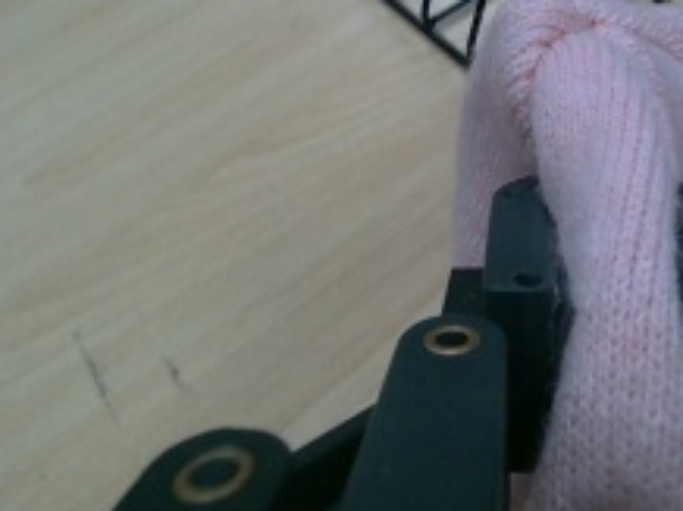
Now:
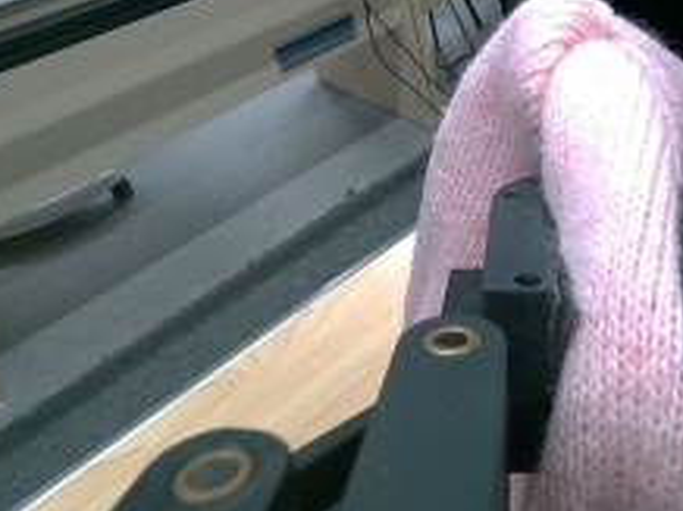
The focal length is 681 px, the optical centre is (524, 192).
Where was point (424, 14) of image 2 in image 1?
out of view
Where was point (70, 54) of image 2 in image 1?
out of view
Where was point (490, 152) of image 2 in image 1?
moved
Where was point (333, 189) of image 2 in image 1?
out of view
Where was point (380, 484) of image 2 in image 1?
on the gripper
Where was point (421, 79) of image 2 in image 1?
out of view
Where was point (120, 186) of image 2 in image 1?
out of view
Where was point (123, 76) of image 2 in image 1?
out of view
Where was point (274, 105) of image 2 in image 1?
out of view
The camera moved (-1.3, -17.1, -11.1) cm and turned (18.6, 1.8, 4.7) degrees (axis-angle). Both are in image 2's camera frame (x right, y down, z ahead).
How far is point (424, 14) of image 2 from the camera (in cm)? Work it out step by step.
Same point in image 1: out of view, so can't triangulate
Depth by eye ≈ 176.0 cm
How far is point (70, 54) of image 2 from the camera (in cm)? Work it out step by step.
Same point in image 1: out of view, so can't triangulate
Depth by eye ≈ 119.4 cm
